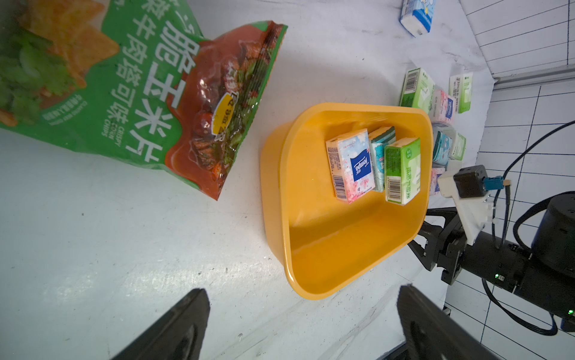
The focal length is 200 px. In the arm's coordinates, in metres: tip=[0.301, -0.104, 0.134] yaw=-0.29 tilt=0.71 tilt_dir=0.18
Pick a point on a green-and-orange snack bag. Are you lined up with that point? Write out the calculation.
Green-and-orange snack bag: pixel (155, 93)
Where the gripper would land if lowered straight down: (220, 221)
Offset right in the picture ~ -0.044 m
Offset up in the picture ~ 0.090 m
Picture right, in the arm's axes = (cos(yaw), sin(yaw)) = (cos(-0.29), sin(-0.29)) = (0.958, -0.286)
Picture up, in the arm's axes = (-sin(yaw), cos(yaw)) = (0.286, 0.958)
Move = offset right * picture right + offset up * picture up = -0.044 * (0.958, -0.286) + 0.090 * (0.286, 0.958) = (-0.016, 0.099) m
Target = tip + move = (0.301, -0.104) + (-0.016, 0.099) = (0.285, -0.005) m
Distance to move = sqrt((-0.016)**2 + 0.099**2) = 0.100 m
Lined up (within 0.02 m)? 0.100 >= 0.02, so no
